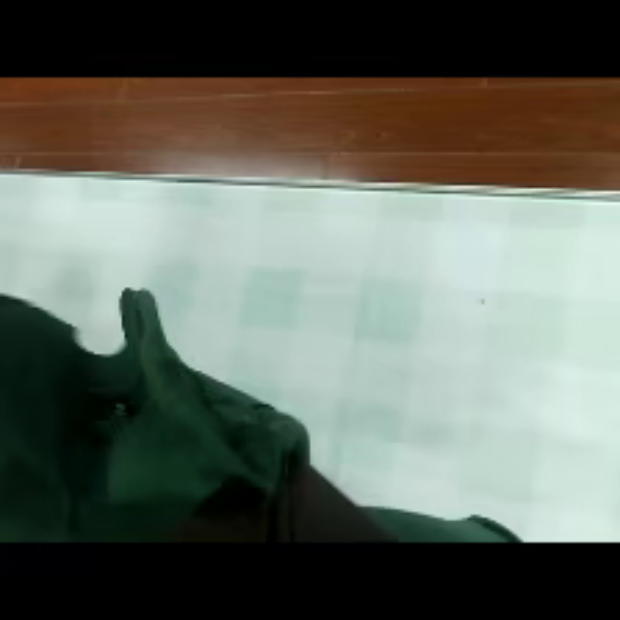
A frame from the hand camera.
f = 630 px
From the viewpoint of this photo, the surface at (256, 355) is 41.5 centimeters away.
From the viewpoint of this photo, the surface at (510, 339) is 35.7 centimeters away.
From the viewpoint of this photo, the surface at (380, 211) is 39.8 centimeters away.
